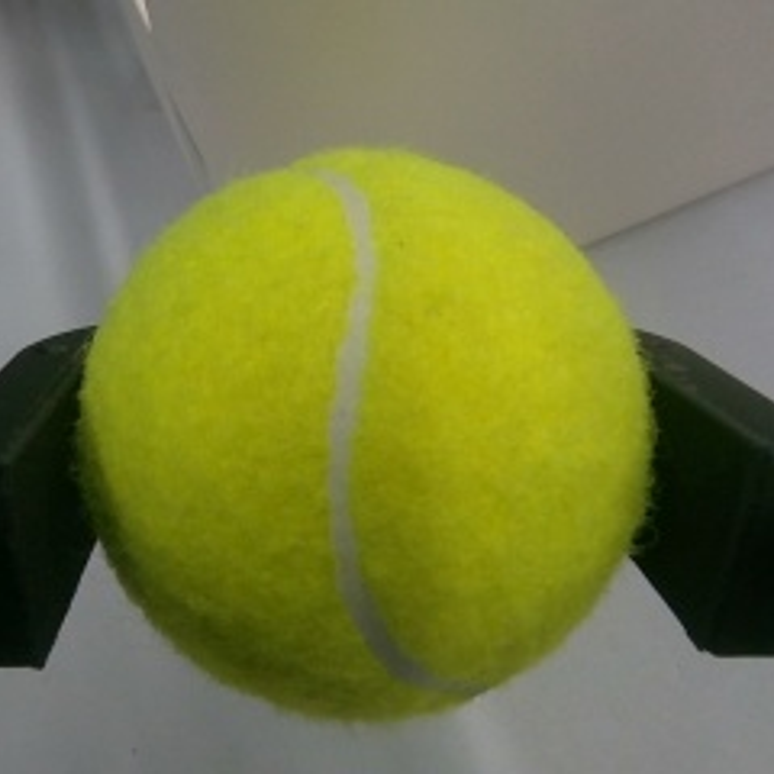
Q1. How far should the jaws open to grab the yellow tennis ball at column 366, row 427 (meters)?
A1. around 0.06 metres

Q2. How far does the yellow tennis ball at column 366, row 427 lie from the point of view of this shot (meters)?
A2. around 0.07 metres

